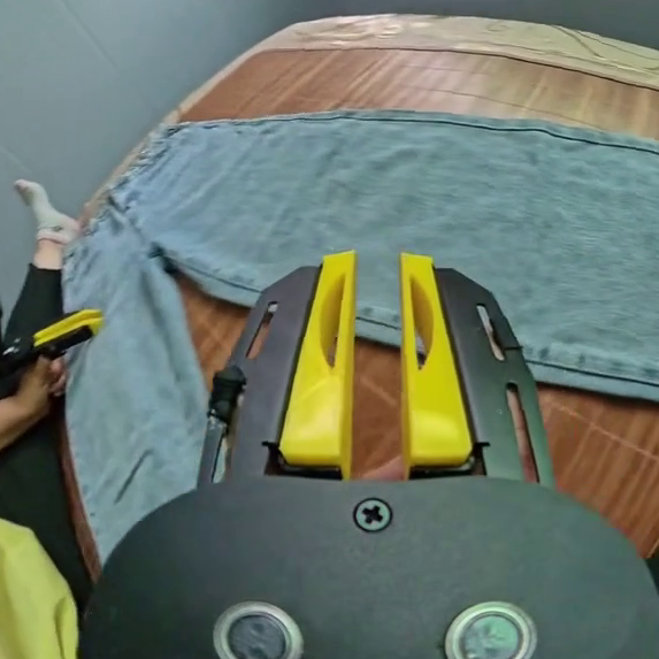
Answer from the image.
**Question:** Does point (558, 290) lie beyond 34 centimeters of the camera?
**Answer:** No

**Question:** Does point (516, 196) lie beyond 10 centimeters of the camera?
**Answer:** Yes

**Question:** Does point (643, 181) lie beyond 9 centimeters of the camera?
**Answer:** Yes

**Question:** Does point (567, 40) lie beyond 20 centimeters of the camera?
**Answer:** Yes

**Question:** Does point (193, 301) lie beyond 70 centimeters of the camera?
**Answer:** No

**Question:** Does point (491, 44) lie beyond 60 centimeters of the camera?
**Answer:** No

